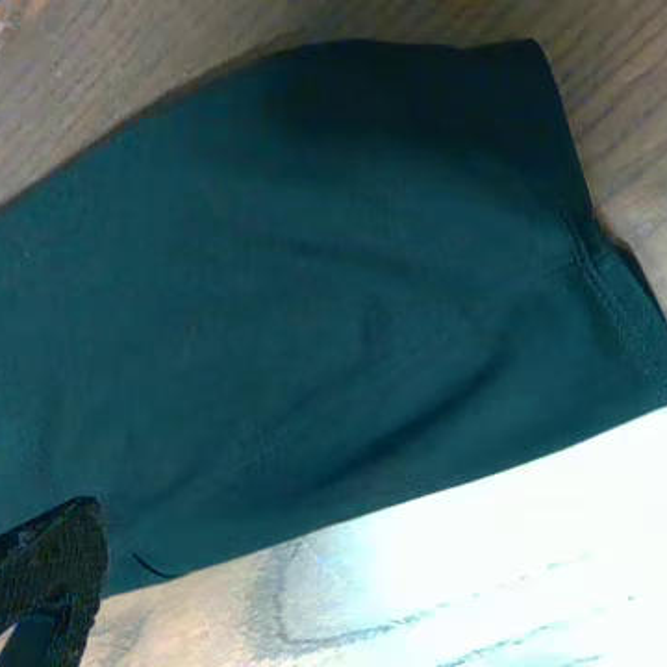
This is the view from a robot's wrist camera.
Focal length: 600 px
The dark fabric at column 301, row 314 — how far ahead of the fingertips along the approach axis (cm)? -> Approx. 10.0 cm.
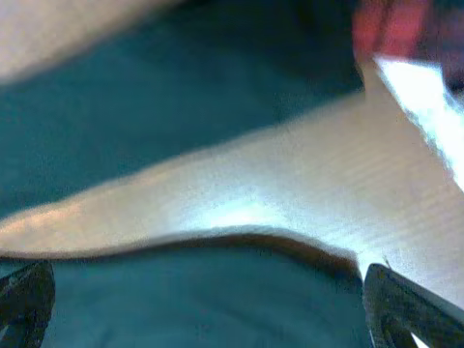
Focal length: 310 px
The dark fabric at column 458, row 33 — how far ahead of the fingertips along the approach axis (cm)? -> Approx. 5.6 cm.
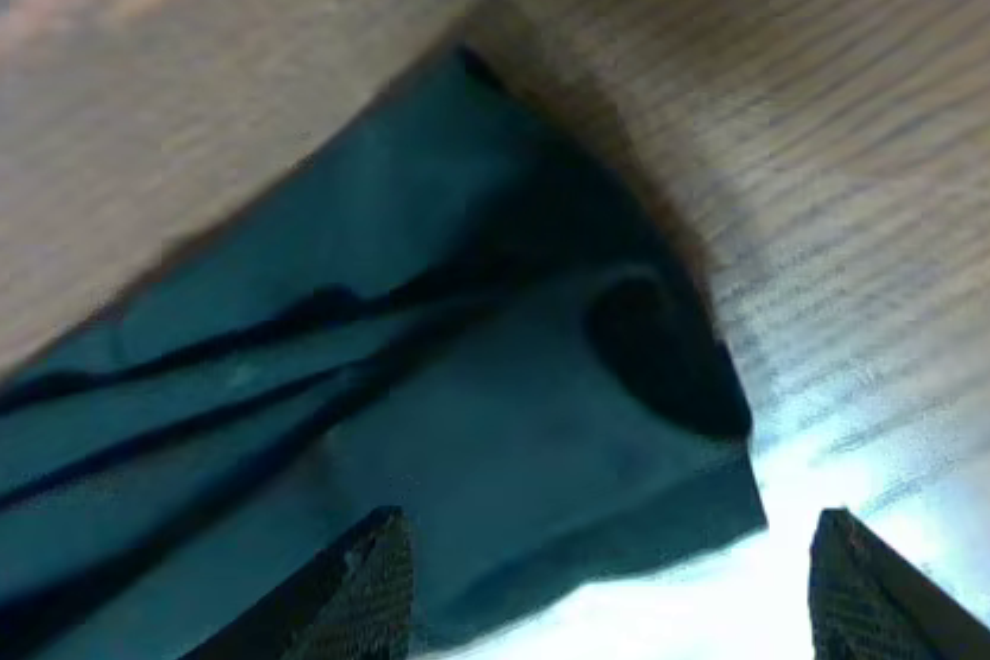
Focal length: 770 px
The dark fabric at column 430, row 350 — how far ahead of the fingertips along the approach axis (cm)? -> Approx. 7.3 cm.
